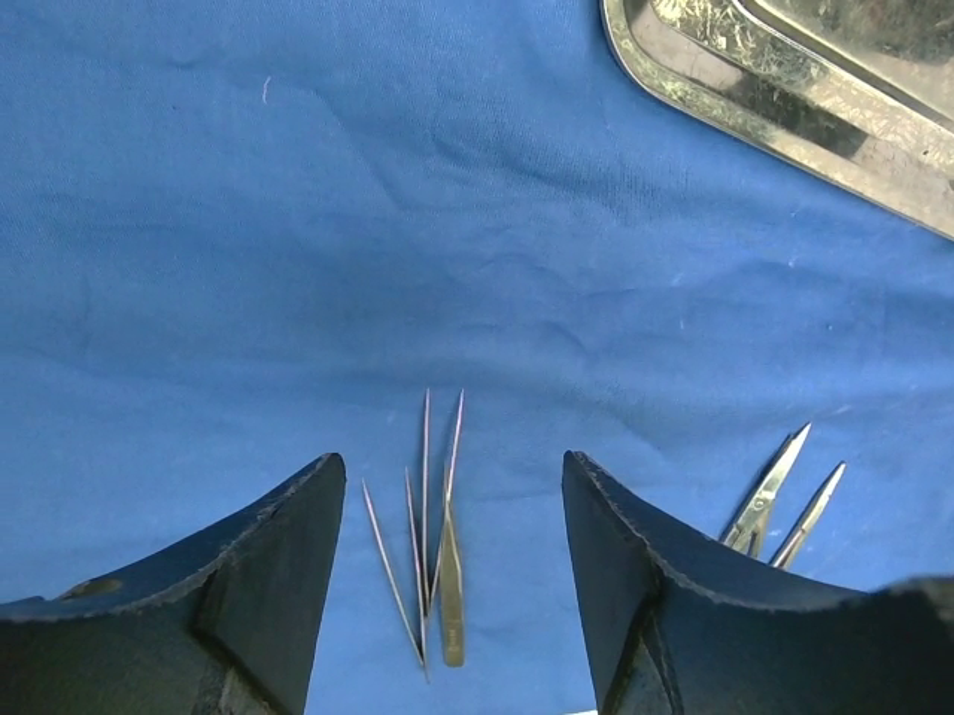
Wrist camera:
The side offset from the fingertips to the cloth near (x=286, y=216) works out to 5 centimeters left.
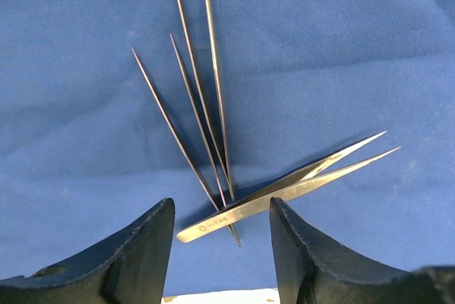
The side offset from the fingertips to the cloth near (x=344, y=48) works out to 6 centimeters right.
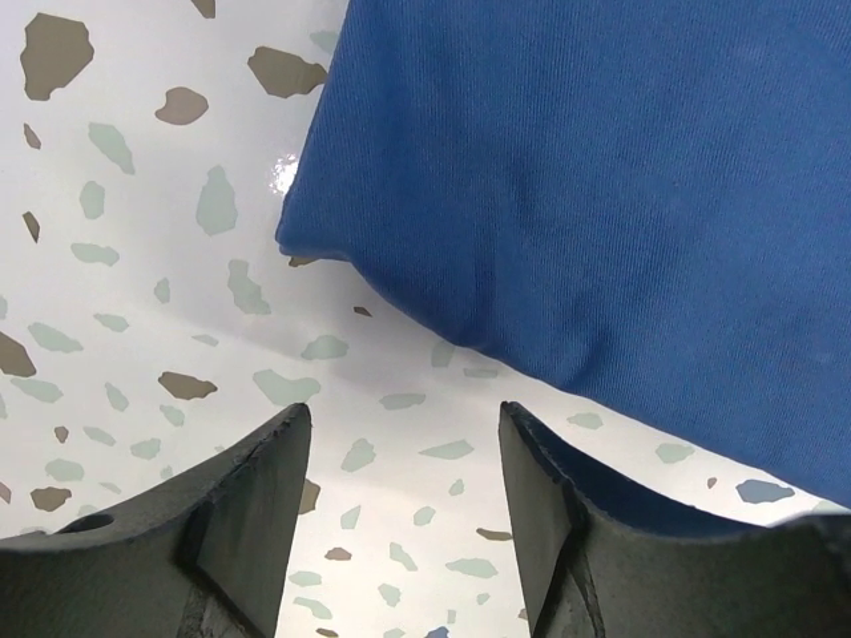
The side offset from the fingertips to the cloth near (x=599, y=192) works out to 5 centimeters right.
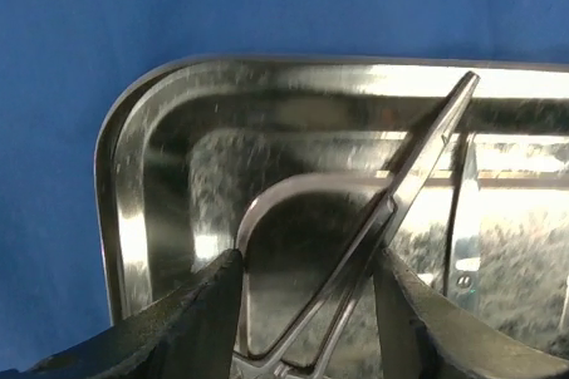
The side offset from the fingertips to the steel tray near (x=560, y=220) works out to 8 centimeters right.
